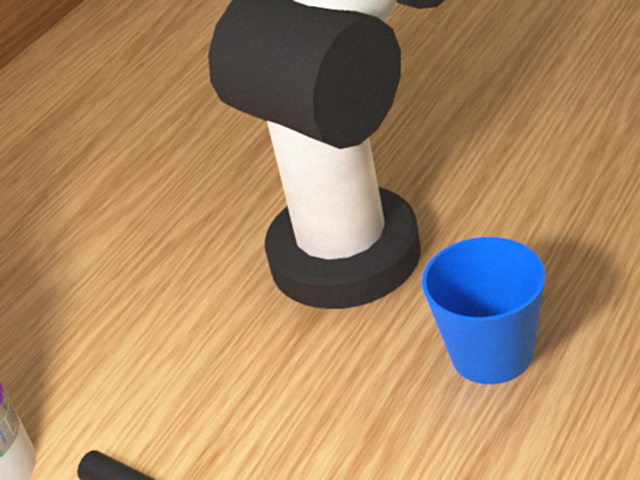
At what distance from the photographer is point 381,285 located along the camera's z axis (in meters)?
0.987

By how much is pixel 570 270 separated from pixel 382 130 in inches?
10.88

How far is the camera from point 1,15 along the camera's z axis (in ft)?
4.560

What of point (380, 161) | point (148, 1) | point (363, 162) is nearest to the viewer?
point (363, 162)

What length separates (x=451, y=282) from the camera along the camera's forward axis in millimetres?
921

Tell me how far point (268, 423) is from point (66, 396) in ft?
0.582

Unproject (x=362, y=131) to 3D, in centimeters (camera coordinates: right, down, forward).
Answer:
(3.2, -8.2, 91.0)

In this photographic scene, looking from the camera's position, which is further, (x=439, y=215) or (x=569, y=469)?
(x=439, y=215)

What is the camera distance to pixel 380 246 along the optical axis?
0.996 metres

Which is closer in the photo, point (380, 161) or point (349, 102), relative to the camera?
point (349, 102)

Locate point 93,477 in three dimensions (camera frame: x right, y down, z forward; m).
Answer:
(-0.166, 0.174, 0.879)

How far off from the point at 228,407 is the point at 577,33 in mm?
579

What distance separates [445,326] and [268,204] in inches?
11.86

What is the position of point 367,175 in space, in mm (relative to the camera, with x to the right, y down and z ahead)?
(38, -52, 962)

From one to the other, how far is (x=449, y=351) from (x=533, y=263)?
92 mm

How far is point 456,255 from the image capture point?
2.999 feet

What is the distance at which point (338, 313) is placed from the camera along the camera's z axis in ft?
3.265

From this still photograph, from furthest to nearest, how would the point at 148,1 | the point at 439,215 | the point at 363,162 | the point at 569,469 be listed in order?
the point at 148,1, the point at 439,215, the point at 363,162, the point at 569,469

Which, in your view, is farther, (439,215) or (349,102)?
(439,215)

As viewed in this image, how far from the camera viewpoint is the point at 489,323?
84.8 centimetres

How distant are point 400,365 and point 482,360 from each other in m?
0.079

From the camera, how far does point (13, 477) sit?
89.9 centimetres

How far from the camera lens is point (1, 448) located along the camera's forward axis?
2.889ft
